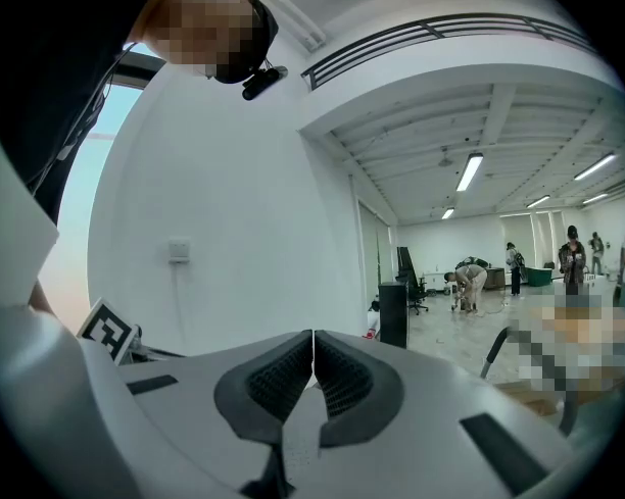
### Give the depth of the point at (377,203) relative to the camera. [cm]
329.6 centimeters

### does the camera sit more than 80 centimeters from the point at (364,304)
Yep

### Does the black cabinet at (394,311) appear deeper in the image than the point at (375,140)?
Yep

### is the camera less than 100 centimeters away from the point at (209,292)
Yep

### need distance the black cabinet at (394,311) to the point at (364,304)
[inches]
19.4 inches

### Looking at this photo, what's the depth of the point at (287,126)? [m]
1.118 meters

